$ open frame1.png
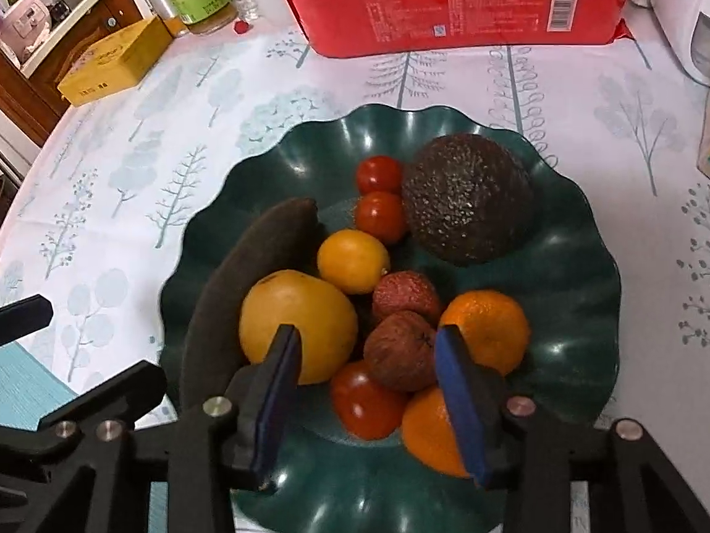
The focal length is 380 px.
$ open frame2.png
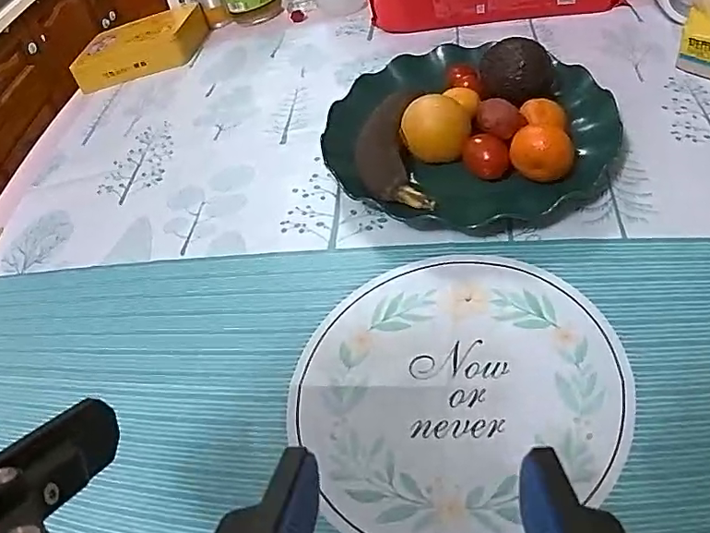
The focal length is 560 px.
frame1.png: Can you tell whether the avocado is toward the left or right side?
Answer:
right
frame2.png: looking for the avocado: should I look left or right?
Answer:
right
